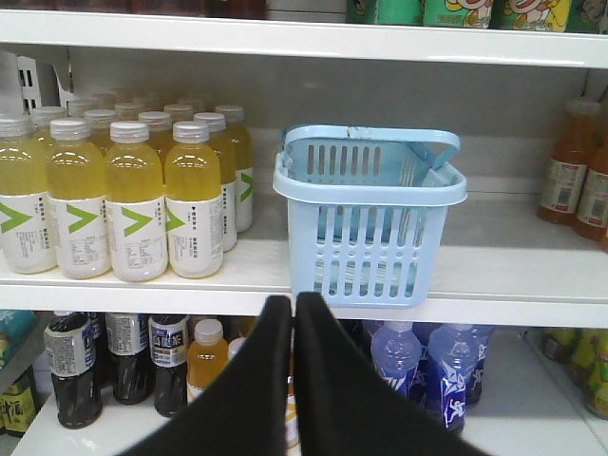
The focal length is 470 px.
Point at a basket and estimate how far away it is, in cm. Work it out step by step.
Location: (366, 247)
Edges: (365, 307), (372, 127)
Size in the image = √((372 - 365)² + (307 - 127)²) = 180 px
Real size ≈ 19.8 cm
Depth = focal length · real size / size in the image = 470 · 19.8 / 180 = 51.7 cm
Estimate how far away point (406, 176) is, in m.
0.654
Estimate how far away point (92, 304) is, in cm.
55.3
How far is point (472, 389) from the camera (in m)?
0.784
